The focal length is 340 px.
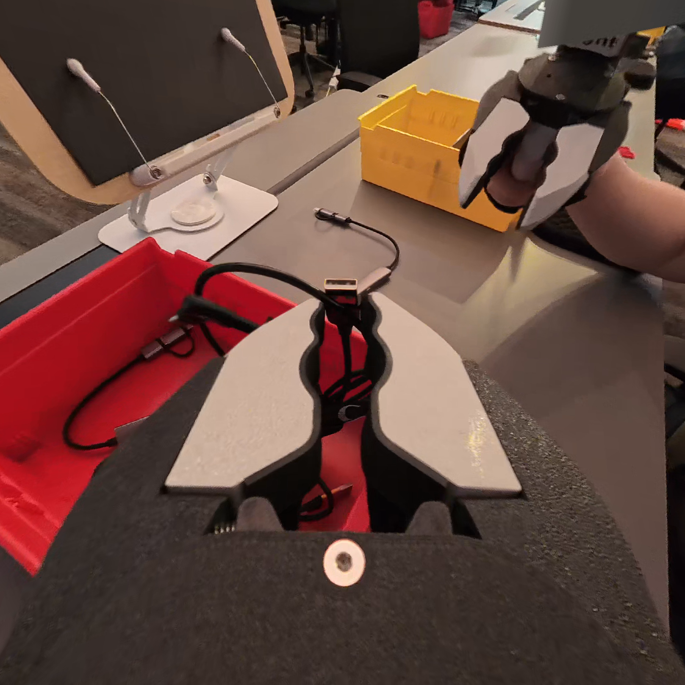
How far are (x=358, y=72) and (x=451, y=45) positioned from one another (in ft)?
1.336

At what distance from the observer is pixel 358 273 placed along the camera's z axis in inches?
18.05

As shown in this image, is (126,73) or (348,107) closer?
(126,73)

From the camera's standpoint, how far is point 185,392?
8.4 cm

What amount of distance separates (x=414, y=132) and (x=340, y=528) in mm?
712

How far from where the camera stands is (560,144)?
0.220 metres

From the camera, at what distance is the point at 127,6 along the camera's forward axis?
28.9 centimetres

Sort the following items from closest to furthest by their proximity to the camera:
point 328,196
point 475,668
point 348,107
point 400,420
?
1. point 475,668
2. point 400,420
3. point 328,196
4. point 348,107

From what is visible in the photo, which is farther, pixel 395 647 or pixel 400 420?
pixel 400 420

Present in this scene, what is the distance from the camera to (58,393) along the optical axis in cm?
30.7

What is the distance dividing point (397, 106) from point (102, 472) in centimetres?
72.3

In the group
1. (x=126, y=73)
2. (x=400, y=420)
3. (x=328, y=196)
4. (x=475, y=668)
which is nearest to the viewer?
(x=475, y=668)

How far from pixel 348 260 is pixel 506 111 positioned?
0.268 metres

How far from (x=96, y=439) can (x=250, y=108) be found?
0.398 metres

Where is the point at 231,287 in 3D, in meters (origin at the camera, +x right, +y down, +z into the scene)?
(-0.100, -0.051, 0.308)

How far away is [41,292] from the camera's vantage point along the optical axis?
0.410m

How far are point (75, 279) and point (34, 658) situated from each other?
0.493 metres

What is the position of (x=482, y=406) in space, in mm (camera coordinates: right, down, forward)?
(33, 15, 81)

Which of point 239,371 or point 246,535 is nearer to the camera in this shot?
point 246,535

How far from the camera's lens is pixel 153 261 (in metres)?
0.332

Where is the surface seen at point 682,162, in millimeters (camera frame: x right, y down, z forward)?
(2270, -1209, 2176)

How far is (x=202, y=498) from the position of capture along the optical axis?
63 mm

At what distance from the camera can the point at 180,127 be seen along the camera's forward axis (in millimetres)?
344
